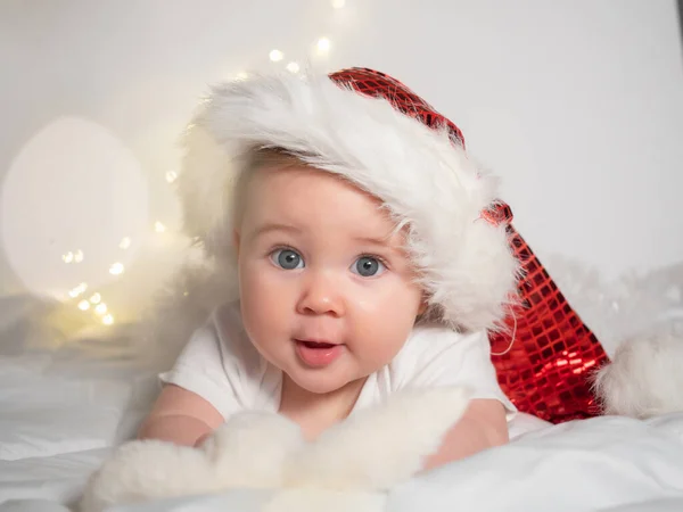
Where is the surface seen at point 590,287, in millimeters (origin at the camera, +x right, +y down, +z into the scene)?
(617, 78, 1999)

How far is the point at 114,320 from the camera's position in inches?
83.8

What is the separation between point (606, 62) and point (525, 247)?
48.0 inches

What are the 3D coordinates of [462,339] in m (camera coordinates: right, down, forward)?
(0.19, 0.13, 1.25)

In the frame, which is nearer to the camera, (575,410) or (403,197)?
(403,197)

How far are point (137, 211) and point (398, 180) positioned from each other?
1.52 metres

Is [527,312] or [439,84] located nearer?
[527,312]

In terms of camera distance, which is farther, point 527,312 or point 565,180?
point 565,180

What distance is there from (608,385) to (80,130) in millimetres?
1721

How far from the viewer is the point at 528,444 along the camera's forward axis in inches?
36.5

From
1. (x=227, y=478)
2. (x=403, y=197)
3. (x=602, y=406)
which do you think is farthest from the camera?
(x=602, y=406)

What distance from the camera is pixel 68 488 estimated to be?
99 centimetres

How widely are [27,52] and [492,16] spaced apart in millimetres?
1344

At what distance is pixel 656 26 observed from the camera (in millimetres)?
2338

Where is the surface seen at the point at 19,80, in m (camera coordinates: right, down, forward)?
(-0.95, -0.52, 2.37)

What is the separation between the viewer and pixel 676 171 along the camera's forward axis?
2340mm

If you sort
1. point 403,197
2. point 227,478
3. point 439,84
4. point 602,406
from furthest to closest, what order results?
point 439,84, point 602,406, point 403,197, point 227,478

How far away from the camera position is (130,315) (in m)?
2.11

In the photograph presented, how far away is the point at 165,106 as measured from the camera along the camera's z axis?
93.5 inches

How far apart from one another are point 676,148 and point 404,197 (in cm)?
158

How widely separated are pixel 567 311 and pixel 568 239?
0.97 m

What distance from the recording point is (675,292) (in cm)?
206

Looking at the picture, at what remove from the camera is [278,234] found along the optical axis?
1084mm
